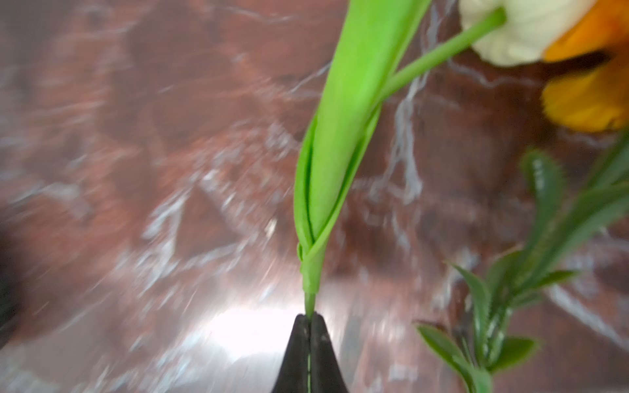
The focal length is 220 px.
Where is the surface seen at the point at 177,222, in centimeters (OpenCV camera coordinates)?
(-7.1, 1.3, 12.2)

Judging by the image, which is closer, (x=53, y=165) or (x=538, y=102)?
(x=538, y=102)

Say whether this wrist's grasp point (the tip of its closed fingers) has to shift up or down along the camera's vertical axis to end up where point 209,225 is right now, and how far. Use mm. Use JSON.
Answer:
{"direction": "up", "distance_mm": 36}

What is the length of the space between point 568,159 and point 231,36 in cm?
15.6

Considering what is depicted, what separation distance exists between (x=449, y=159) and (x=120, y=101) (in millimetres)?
166

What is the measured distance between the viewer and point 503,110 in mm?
93

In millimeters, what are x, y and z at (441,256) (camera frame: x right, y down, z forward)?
(65, 26, 105)

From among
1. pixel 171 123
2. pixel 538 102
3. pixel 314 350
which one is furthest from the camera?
pixel 171 123

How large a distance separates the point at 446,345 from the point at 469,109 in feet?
0.34

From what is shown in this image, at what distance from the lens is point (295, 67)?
0.10m

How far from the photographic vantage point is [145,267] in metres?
0.13

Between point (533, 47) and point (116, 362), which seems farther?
point (116, 362)

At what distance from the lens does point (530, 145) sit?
94 millimetres

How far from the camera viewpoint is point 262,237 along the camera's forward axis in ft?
0.38

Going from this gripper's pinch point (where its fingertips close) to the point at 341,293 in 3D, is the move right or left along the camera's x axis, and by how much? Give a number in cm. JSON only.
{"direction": "right", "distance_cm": 1.9}

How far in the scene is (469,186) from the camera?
3.91 inches

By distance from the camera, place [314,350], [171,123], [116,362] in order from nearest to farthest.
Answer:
[314,350] < [171,123] < [116,362]

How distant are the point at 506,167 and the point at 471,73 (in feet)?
0.13

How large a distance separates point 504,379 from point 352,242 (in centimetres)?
10.0

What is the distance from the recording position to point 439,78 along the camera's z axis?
0.311 ft

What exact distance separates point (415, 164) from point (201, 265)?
12.2 centimetres

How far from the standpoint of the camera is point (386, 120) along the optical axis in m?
0.10

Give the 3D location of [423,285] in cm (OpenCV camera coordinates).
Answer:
(5.7, 4.0, 10.9)

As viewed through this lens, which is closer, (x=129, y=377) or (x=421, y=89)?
(x=421, y=89)

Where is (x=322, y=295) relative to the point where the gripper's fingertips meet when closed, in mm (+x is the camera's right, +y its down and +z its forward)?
(10, -3, 22)

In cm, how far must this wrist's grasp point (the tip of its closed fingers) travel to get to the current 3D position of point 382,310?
4.5

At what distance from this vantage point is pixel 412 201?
104 millimetres
